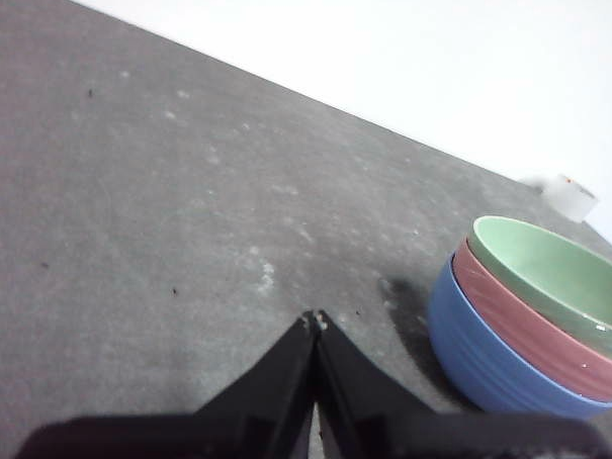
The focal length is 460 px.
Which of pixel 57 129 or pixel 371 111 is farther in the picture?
pixel 371 111

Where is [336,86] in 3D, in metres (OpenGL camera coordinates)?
(0.054, 0.252, -0.811)

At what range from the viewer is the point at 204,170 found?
429mm

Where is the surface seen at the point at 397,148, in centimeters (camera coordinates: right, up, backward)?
(16.0, 14.4, -80.8)

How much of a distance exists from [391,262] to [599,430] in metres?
0.229

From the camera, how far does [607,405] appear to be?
0.287 m

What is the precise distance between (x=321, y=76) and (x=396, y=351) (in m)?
0.571

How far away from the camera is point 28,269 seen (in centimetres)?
25.3

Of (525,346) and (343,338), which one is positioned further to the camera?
(525,346)

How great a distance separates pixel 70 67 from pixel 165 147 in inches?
5.49

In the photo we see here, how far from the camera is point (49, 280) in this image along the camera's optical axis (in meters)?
0.254

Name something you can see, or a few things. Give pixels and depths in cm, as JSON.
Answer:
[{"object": "green bowl", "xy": [548, 279], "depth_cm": 39.3}]

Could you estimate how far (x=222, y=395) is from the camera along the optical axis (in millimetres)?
86

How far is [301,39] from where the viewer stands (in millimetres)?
748

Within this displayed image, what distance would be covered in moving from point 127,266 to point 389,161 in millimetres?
519

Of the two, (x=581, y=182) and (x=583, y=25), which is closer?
(x=583, y=25)

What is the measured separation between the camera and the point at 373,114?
0.865 meters

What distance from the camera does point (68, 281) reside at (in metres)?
0.259
